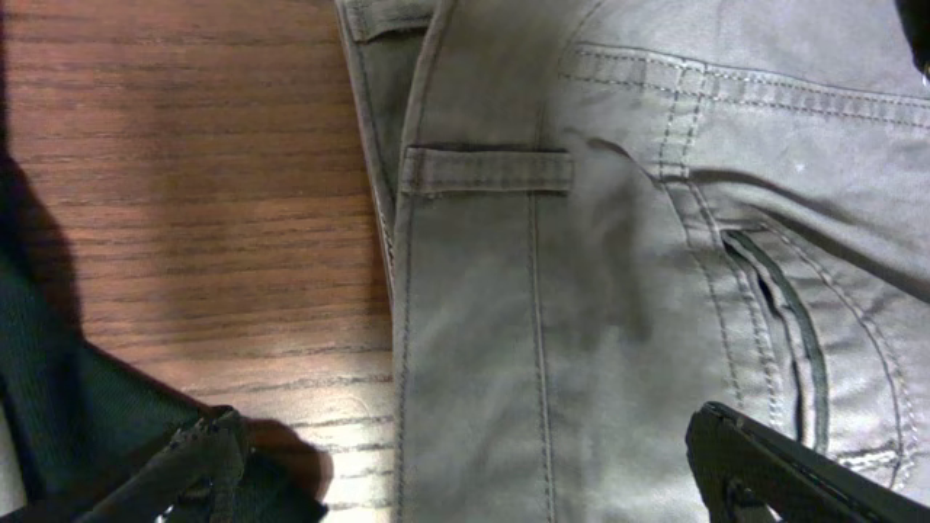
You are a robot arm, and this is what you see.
(1) I need the offset from my fingertips to the grey cloth at 650,157 along my own left/right, up/down and forward/back axes.
A) 5.2 cm to the left, 4.0 cm down and 6.2 cm forward
B) 5.2 cm to the right, 4.0 cm down and 6.2 cm forward
C) 5.2 cm to the right, 4.0 cm up and 6.2 cm forward
D) 5.2 cm to the left, 4.0 cm up and 6.2 cm forward
Solution: C) 5.2 cm to the right, 4.0 cm up and 6.2 cm forward
